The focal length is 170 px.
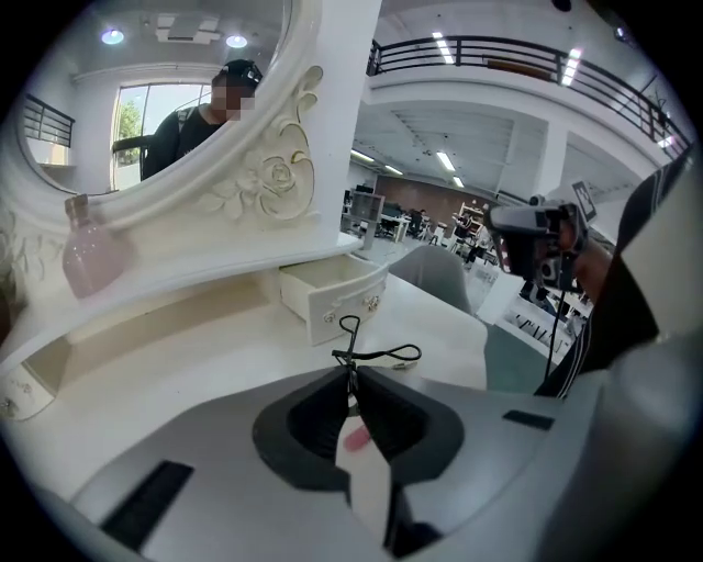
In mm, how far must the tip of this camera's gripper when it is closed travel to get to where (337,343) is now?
112

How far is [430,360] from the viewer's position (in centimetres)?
20.9

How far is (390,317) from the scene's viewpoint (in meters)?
0.279

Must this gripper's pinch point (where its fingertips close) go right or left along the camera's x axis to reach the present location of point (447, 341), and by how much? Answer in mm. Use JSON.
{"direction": "right", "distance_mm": 157}

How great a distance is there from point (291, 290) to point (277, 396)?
0.181 meters

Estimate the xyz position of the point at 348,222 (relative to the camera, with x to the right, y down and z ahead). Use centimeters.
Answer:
(-3.5, -182.1, 469.5)

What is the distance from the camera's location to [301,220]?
331 mm

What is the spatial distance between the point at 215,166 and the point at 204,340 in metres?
0.244

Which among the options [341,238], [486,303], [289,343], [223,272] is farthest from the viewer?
[486,303]

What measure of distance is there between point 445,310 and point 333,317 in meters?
0.264

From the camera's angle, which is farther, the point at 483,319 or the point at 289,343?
the point at 483,319

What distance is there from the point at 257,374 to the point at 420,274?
2.869 feet

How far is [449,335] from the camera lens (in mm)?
261

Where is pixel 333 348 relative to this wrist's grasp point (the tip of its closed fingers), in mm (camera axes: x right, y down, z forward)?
(-30, 31, 96)

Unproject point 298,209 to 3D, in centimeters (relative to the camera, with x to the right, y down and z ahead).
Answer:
(-10.5, -15.2, 31.1)

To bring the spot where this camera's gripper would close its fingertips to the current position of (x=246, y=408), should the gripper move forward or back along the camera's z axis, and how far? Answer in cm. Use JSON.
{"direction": "back", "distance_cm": 6.3}

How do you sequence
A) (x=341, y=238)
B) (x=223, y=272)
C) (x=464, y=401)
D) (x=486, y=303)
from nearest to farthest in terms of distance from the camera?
(x=464, y=401) < (x=223, y=272) < (x=341, y=238) < (x=486, y=303)

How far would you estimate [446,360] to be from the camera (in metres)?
0.211

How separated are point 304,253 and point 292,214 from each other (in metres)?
0.140

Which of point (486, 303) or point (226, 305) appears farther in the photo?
point (486, 303)

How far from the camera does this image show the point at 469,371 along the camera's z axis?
0.645 feet

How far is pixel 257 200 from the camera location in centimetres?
24.5

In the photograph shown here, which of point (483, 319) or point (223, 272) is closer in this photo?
point (223, 272)

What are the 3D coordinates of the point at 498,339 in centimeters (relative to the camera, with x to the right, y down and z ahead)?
(179.5, 68.0, 154.4)

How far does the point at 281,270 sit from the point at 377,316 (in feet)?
0.566

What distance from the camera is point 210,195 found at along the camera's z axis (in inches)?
7.38

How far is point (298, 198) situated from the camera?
0.299 m
